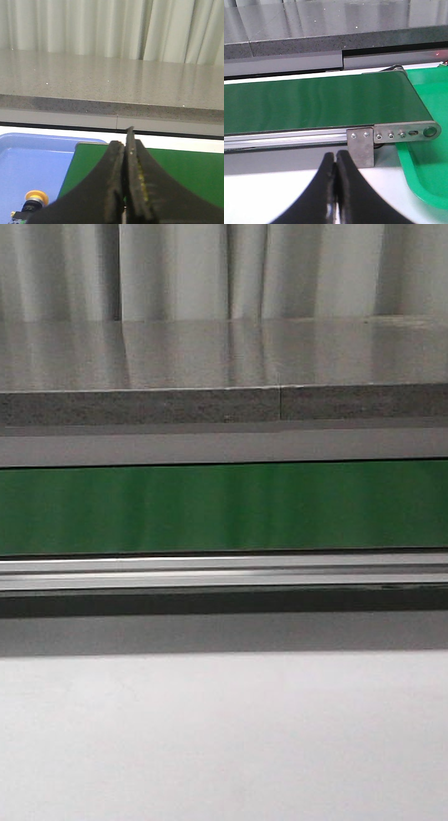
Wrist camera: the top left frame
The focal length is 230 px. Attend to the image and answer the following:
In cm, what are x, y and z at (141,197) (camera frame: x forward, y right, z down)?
(7.0, 0.9, 2.6)

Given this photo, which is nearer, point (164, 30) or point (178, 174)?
point (178, 174)

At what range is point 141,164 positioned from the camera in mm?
90

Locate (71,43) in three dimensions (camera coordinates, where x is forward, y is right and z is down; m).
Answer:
(1.126, -0.198, -0.338)

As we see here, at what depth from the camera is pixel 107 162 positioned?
9.5 cm

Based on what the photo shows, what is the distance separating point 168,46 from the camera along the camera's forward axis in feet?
3.636

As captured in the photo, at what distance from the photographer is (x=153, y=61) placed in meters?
1.109

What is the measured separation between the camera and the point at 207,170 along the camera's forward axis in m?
0.402

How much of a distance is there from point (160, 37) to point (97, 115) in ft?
2.210

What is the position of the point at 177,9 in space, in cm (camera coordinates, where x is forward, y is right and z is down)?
(103.2, 30.6, -47.2)

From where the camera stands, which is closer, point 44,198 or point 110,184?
point 110,184

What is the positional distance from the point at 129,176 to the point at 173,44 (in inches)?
43.92

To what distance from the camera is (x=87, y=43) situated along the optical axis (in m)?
1.117

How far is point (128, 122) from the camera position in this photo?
0.634 meters

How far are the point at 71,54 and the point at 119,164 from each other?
111.7 centimetres

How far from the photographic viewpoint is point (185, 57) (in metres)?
1.137

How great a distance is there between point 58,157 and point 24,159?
7.0cm

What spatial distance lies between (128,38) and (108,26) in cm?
11.2

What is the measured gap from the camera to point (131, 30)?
3.563ft

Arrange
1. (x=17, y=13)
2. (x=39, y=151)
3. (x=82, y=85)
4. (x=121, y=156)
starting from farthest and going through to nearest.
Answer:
(x=17, y=13) > (x=82, y=85) > (x=39, y=151) > (x=121, y=156)

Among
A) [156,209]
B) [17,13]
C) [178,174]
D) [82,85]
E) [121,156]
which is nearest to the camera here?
[156,209]

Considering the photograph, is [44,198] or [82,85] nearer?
[44,198]

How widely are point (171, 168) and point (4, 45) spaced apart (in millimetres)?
1063
